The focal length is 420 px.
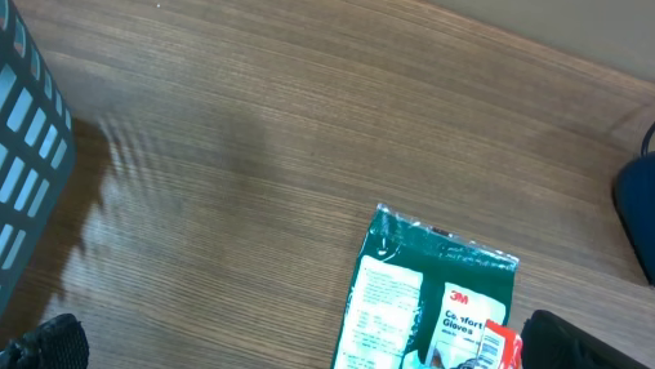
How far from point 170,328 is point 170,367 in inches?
1.08

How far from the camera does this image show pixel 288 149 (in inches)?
14.67

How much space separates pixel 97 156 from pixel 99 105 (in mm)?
48

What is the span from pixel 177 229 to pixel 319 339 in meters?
0.144

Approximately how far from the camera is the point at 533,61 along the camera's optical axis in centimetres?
45.8

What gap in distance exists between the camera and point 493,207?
0.395 meters

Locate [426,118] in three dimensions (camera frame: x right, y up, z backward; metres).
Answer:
(0.094, 0.064, -0.410)

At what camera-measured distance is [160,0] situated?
0.394 meters

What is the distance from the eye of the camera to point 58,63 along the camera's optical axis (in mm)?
355

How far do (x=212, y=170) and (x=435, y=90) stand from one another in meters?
0.231

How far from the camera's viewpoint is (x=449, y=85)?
1.402ft

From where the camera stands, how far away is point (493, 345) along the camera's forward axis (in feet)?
1.112

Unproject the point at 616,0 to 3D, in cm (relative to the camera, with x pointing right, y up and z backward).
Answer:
(26.9, 17.1, -40.2)

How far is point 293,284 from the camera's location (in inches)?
13.29

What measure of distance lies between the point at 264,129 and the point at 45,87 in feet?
0.566

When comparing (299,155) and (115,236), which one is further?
(299,155)

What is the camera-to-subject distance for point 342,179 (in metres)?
0.374

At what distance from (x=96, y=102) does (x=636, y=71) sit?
55.6 centimetres

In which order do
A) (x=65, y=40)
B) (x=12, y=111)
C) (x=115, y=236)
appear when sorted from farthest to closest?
1. (x=65, y=40)
2. (x=115, y=236)
3. (x=12, y=111)

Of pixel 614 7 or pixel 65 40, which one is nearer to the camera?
pixel 65 40

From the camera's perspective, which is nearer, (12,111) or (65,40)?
(12,111)

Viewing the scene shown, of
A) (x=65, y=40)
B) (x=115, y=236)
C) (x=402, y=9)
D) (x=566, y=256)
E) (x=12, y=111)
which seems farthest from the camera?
(x=402, y=9)

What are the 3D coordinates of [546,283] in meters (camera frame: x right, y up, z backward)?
(0.195, -0.088, -0.382)
